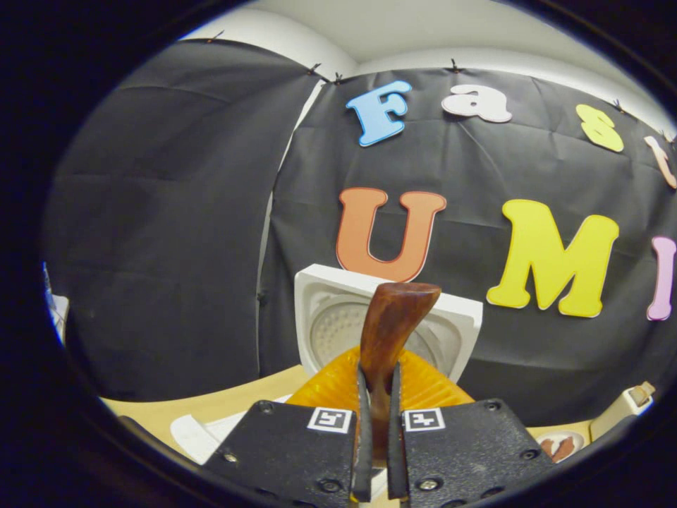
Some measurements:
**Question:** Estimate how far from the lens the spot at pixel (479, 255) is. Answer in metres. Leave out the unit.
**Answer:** 0.453

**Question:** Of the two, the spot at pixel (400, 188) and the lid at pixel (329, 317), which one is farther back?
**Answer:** spot at pixel (400, 188)

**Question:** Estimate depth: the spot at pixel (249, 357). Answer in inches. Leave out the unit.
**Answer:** 29.5

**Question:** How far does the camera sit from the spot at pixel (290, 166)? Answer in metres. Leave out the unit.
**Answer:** 0.743

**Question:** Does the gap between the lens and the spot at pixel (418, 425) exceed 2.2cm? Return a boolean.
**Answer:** True

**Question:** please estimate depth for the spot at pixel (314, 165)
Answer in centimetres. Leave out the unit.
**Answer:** 70.8

